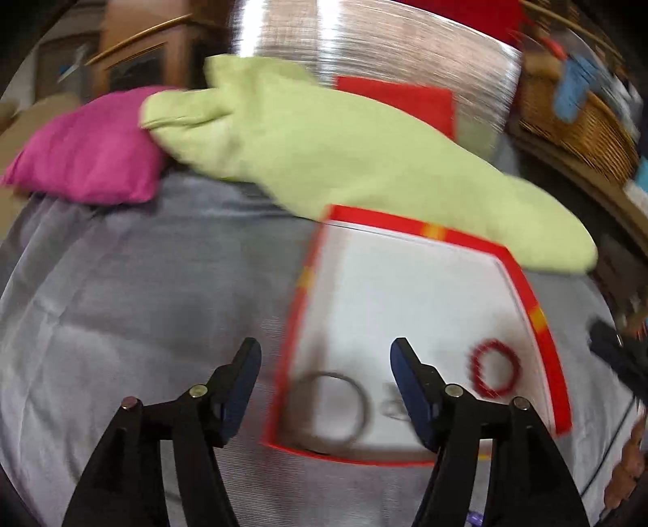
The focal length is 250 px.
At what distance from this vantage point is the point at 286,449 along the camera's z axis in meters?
0.123

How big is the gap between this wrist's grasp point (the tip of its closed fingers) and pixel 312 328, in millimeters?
77

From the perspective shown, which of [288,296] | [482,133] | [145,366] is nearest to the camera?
[145,366]

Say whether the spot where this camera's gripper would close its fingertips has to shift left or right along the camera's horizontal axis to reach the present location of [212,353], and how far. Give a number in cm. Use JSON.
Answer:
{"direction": "left", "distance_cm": 9.0}

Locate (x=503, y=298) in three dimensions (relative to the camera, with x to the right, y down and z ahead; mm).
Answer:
(223, 25, 250)

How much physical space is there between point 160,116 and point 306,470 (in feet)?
1.449

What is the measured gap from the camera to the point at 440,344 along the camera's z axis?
0.659 feet

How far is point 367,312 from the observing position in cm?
22.2

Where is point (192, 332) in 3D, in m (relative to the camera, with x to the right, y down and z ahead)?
(-0.114, 0.047, 0.191)

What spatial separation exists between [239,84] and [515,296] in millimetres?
464

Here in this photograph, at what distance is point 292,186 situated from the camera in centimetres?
28.8

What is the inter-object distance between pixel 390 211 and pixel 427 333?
0.168 metres

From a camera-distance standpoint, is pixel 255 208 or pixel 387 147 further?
pixel 255 208

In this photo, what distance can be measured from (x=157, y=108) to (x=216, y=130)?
12.3cm

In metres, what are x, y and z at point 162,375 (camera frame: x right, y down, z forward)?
(-0.130, 0.078, 0.158)

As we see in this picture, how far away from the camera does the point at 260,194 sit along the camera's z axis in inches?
13.34

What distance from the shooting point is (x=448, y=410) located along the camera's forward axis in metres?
0.067

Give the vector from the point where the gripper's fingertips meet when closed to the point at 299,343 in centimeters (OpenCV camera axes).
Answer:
(-2.0, 1.7, 6.5)

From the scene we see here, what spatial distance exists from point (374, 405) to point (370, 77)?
2.930 ft

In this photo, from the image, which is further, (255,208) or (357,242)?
(255,208)

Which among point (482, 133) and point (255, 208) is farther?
point (482, 133)

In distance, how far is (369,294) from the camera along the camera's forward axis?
0.782ft

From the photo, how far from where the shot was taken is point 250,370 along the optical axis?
0.314ft

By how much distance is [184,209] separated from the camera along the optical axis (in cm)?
34.1

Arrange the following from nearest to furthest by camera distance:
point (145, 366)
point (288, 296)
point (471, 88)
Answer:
1. point (145, 366)
2. point (288, 296)
3. point (471, 88)

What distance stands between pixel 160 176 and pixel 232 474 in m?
0.434

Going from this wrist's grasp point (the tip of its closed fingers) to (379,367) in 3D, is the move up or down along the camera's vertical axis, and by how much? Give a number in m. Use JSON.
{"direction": "down", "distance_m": 0.035}
